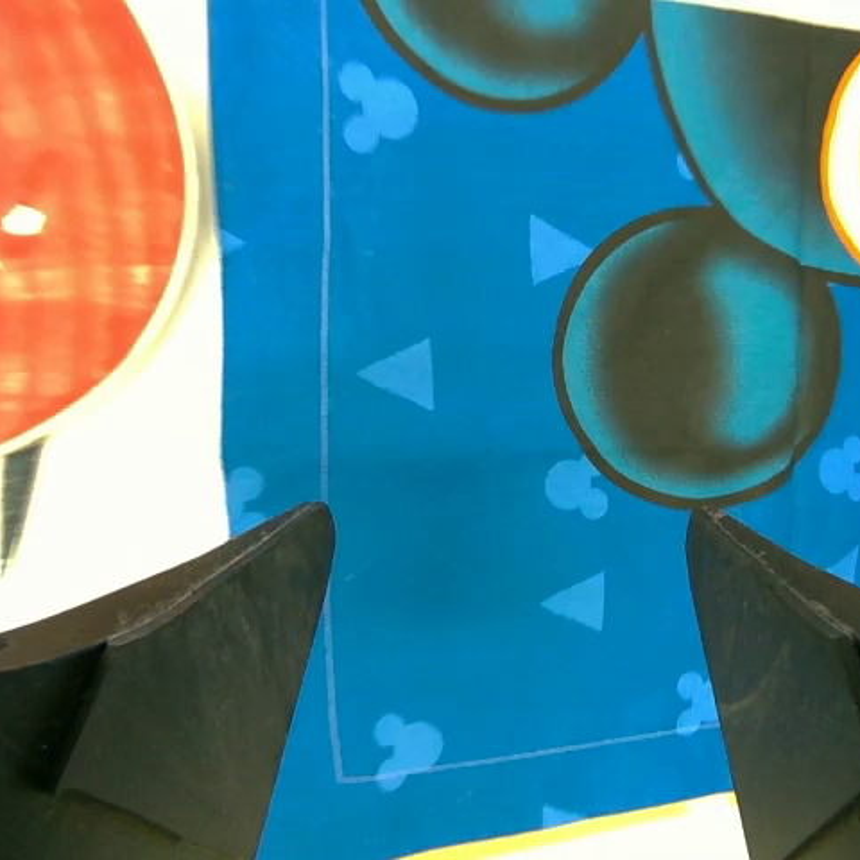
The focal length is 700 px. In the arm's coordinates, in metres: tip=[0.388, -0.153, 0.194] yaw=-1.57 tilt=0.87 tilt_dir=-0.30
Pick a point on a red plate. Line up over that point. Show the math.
Red plate: at (74, 129)
Going straight down, the gripper lands at: (396, 455)
Offset right in the picture ~ -0.118 m
Offset up in the picture ~ 0.124 m
Picture right, in the arm's axes = (cos(yaw), sin(yaw)) = (cos(-1.57), sin(-1.57)) = (0.001, -1.000)
Picture up, in the arm's axes = (-sin(yaw), cos(yaw)) = (1.000, 0.001)
Move = offset right * picture right + offset up * picture up = -0.118 * (0.001, -1.000) + 0.124 * (1.000, 0.001) = (0.124, 0.118) m
Target = tip + move = (0.388, -0.153) + (0.124, 0.118) = (0.512, -0.035) m
Length of the move = sqrt(0.124**2 + 0.118**2) = 0.171 m
Lined up before the move (within 0.02 m)? 0.171 >= 0.02, so no
